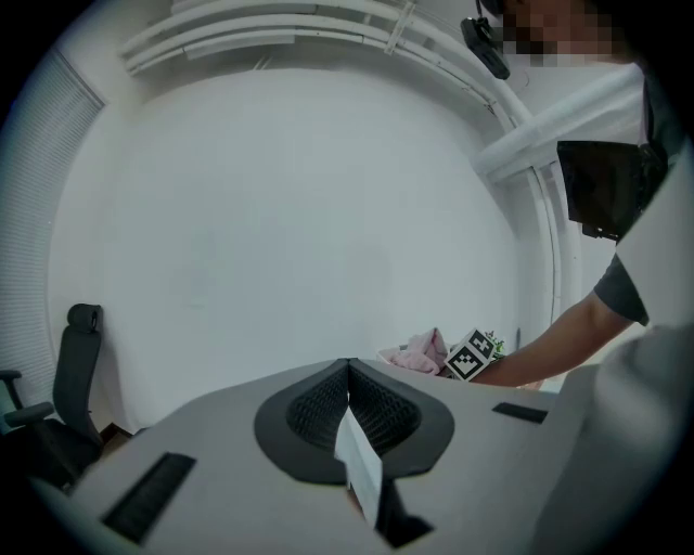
(1) Does the camera see pixel (x=298, y=198) from a shorter distance than pixel (x=492, y=298)?
Solution: Yes
(2) What's the depth of pixel (x=299, y=263) in this frame? Reply in plain English.
Solution: Pixel (x=299, y=263) appears at a camera distance of 62.4 cm.
(3) Say the depth of pixel (x=264, y=270). Reply in plain English.
Solution: In this image, the depth of pixel (x=264, y=270) is roughly 59.2 cm.
(4) Is pixel (x=298, y=208) less than 140 cm out from the lens?
Solution: Yes
(5) Any idea how far pixel (x=372, y=227) is from pixel (x=492, y=298)? Reply in plain English.
Solution: The distance separating pixel (x=372, y=227) and pixel (x=492, y=298) is roughly 96.4 cm.
(6) If I drew a straight line from pixel (x=299, y=263) to pixel (x=298, y=208), how long would it be? Reply in plain English.
Solution: The distance of pixel (x=299, y=263) from pixel (x=298, y=208) is about 23.0 cm.
(7) How far away from the viewer does pixel (x=375, y=347) sit? Reply in plain English.
Solution: From where the picture was taken, pixel (x=375, y=347) is about 68.8 cm away.
